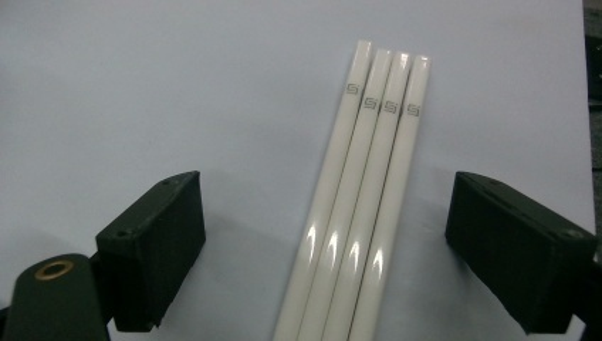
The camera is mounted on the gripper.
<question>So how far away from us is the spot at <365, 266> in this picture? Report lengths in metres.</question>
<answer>0.095 m</answer>
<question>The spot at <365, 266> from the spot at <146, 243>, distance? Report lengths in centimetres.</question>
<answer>6.3 cm</answer>
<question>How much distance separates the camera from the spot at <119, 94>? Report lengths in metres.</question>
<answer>0.130 m</answer>
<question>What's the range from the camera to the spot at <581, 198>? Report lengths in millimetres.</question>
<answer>109 mm</answer>
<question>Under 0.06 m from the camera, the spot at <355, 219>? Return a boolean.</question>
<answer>False</answer>
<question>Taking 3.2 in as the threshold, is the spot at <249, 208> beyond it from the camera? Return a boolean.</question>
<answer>True</answer>
